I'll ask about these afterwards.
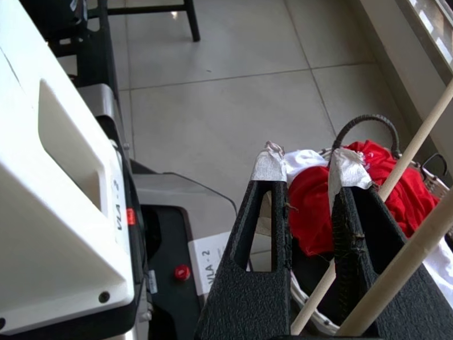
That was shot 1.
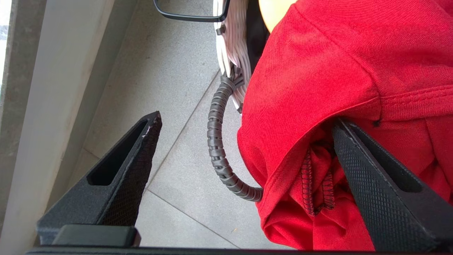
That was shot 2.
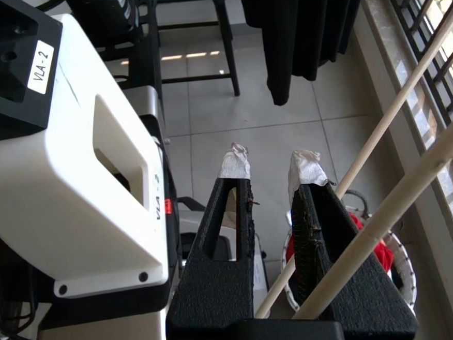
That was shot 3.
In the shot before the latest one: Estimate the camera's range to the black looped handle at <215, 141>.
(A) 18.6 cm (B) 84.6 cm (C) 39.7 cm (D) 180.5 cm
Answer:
A
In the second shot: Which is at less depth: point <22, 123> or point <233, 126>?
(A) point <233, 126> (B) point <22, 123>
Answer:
B
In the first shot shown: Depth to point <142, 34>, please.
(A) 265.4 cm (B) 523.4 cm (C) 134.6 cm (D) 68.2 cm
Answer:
C
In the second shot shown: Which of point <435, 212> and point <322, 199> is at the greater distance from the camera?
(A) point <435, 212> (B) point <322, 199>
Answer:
B
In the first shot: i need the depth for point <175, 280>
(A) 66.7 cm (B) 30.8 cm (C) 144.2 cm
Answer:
A
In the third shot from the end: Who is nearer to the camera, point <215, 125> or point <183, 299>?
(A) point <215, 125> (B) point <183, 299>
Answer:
B
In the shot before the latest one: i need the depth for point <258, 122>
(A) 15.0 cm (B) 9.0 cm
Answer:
A
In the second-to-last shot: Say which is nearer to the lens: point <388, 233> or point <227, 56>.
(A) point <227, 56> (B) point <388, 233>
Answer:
B
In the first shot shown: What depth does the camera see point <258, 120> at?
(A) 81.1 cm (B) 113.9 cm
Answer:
B
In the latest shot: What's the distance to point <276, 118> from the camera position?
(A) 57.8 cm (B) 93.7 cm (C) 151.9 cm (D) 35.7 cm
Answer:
C
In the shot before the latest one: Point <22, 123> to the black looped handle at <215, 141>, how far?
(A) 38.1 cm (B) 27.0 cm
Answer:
A
